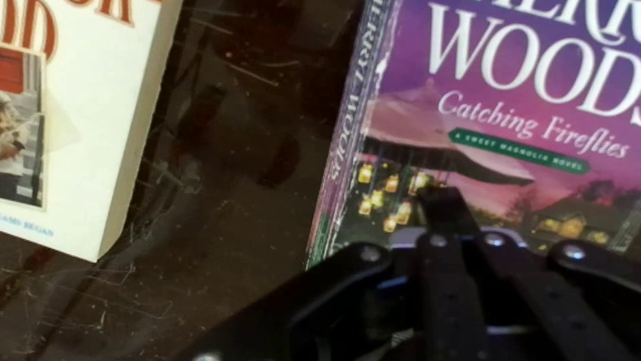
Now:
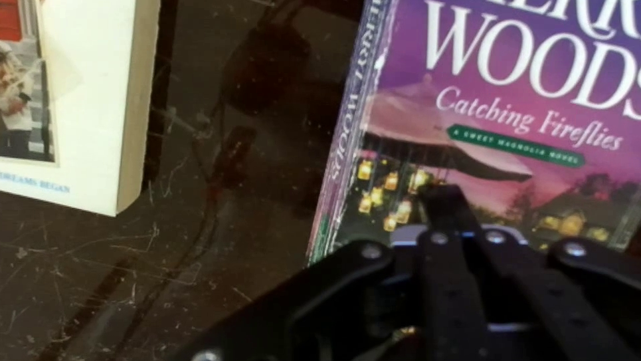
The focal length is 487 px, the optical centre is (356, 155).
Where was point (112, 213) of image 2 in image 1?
[93, 259]
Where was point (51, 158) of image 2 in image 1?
[38, 203]
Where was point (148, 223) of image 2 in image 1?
[125, 260]
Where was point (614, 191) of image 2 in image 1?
moved
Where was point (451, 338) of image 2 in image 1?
on the gripper
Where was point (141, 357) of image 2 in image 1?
out of view
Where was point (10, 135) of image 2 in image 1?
out of view
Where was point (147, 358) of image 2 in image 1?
out of view
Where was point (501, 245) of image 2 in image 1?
on the gripper
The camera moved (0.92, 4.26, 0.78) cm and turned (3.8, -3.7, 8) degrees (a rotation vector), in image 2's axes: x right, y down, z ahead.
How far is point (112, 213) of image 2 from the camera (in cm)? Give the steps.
In image 1: (93, 259)
Lens distortion: small
Corrected for the turn = (93, 259) rotated by (-3.8, 3.7, -8) degrees = (147, 323)
Disparity in y = 323 − 213 = 110 px
Pixels from centre = 323 − 155 = 168 px
Depth = (focal length × move down − pixels from centre × move ahead) / disparity = (487 × 4.26 − 168 × 0.78) / 110 = (2074.62 − 131.04) / 110 = 1943.58 / 110 = 17.7 cm
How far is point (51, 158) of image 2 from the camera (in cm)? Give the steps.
In image 1: (38, 203)
Lens distortion: small
Corrected for the turn = (38, 203) rotated by (-3.8, 3.7, -8) degrees = (89, 274)
Disparity in y = 274 − 158 = 116 px
Pixels from centre = 274 − 155 = 119 px
Depth = (focal length × move down − pixels from centre × move ahead) / disparity = (487 × 4.26 − 119 × 0.78) / 116 = (2074.62 − 92.82) / 116 = 1981.8 / 116 = 17.1 cm
